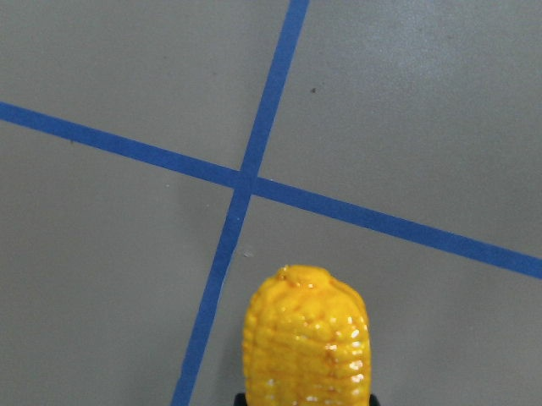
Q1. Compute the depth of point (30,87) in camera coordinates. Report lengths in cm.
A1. Somewhere near 22.4 centimeters.

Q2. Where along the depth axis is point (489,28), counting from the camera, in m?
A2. It's about 0.199 meters away.

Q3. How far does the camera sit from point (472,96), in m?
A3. Maybe 0.201 meters.

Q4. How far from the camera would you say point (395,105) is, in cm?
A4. About 20.5 centimeters from the camera.

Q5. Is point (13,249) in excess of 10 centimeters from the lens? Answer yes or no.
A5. yes

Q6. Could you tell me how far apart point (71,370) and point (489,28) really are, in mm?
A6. I'd say 296 millimeters.

